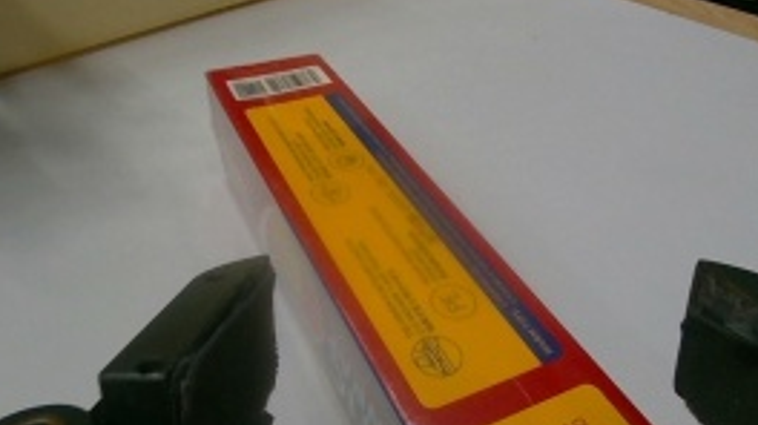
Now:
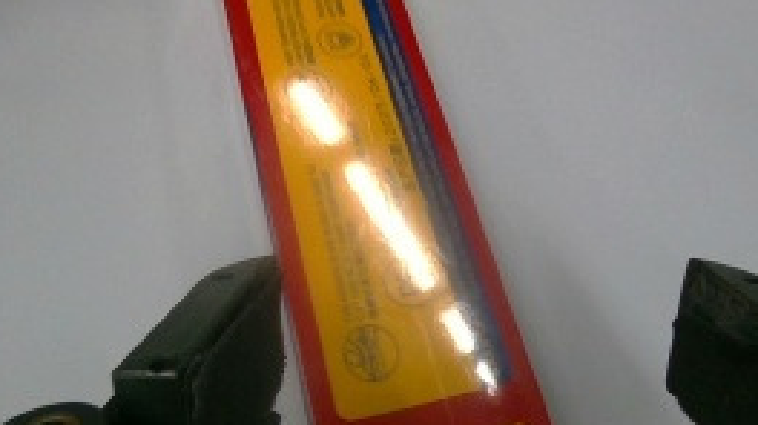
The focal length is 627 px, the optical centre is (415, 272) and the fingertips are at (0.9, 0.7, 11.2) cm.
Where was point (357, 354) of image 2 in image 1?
[426, 359]
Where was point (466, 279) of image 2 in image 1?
[500, 292]
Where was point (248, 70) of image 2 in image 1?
[278, 189]
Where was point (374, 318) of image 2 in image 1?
[432, 331]
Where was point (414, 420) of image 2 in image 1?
[491, 398]
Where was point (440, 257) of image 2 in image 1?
[473, 280]
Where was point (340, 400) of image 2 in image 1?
[421, 394]
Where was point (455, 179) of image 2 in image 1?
[468, 231]
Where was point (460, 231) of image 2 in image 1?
[484, 261]
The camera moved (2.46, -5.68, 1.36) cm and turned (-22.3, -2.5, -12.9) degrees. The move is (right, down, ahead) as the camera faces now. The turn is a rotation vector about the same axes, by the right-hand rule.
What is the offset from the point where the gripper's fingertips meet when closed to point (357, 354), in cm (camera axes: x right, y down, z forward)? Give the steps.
Match in image 1: (426, 359)
Lens distortion: small
Corrected for the turn = (426, 359) rotated by (22.3, 2.5, 12.9) degrees = (462, 117)
Shift in y = 117 - 354 = -237 px
Pixels from centre = 117 - 272 = -155 px
Depth = (focal length * move down - pixels from centre * move ahead) / shift = (627 * (-5.68) - (-155) * 1.36) / (-237) = (-3561.36 - (-210.8)) / (-237) = -3350.56 / (-237) = 14.1 cm
Right of the camera = (x - centre x) * depth / focal length = (357 - 415) * 14.1 / 627 = -1.3 cm
Down from the camera = (y - centre y) * depth / focal length = (354 - 272) * 14.1 / 627 = 1.8 cm
Offset = (right, down, depth) - fingertips = (-1.3, 1.8, 14.1) - (0.9, 0.7, 11.2) = (-2.2, 1.1, 2.9) cm
Between the fingers? no
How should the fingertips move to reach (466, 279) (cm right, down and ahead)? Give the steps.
Match in image 1: (500, 292)
Lens distortion: small
Corrected for the turn = (500, 292) rotated by (22.3, 2.5, 12.9) degrees = (556, 63)
Shift in y = 63 - 279 = -216 px
Pixels from centre = 63 - 272 = -209 px
Depth = (focal length * move down - pixels from centre * move ahead) / shift = (627 * (-5.68) - (-209) * 1.36) / (-216) = (-3561.36 - (-284.24)) / (-216) = -3277.12 / (-216) = 15.2 cm
Right of the camera = (x - centre x) * depth / focal length = (466 - 415) * 15.2 / 627 = 1.2 cm
Down from the camera = (y - centre y) * depth / focal length = (279 - 272) * 15.2 / 627 = 0.2 cm
Offset = (right, down, depth) - fingertips = (1.2, 0.2, 15.2) - (0.9, 0.7, 11.2) = (0.3, -0.5, 4.0) cm
Between the fingers? no
